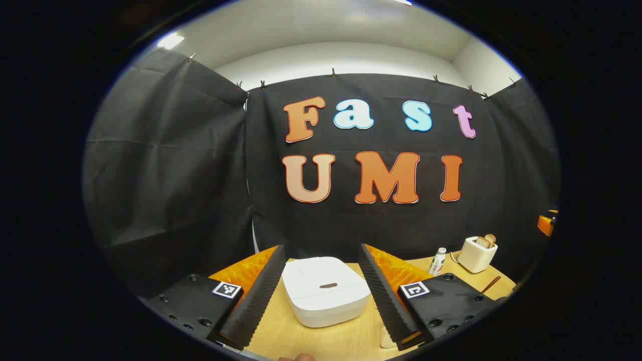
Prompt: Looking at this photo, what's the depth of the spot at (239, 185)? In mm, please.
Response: Looks like 923 mm.

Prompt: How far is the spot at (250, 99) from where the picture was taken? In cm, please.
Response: Around 98.3 cm.

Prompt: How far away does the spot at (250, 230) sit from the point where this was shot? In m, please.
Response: Maybe 0.947 m.

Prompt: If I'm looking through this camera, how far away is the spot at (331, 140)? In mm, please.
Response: Looks like 884 mm.

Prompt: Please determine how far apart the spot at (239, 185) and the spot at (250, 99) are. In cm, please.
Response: Just about 74.6 cm.

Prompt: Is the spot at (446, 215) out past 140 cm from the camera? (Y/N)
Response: N

